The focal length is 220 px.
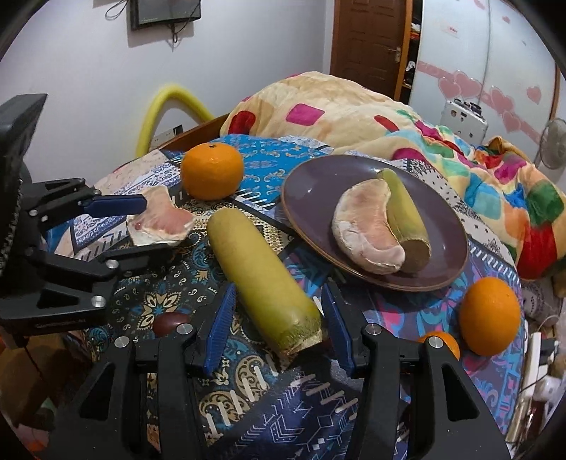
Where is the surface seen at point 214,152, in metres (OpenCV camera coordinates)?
(-0.058, -0.076, 0.188)

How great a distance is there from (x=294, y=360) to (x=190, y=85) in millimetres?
1406

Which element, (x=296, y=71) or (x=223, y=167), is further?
(x=296, y=71)

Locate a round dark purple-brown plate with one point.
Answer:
[318, 184]

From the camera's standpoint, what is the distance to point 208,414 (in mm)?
83

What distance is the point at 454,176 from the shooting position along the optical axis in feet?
1.176

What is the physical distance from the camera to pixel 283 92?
589 millimetres

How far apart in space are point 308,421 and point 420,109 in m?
2.080

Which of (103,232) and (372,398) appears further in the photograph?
(103,232)

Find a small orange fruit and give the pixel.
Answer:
[451, 343]

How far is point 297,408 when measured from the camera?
0.089 metres

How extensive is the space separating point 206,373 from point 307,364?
67mm

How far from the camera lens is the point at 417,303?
0.440 feet

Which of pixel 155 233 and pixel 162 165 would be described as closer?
pixel 155 233

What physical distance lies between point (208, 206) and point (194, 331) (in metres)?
0.153

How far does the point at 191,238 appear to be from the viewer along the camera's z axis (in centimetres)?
17.6

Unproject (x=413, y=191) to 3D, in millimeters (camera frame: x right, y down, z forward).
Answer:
(163, -52, 221)

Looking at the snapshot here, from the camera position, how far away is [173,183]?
0.236 m

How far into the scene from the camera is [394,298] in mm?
138

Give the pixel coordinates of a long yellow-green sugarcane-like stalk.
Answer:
(262, 280)
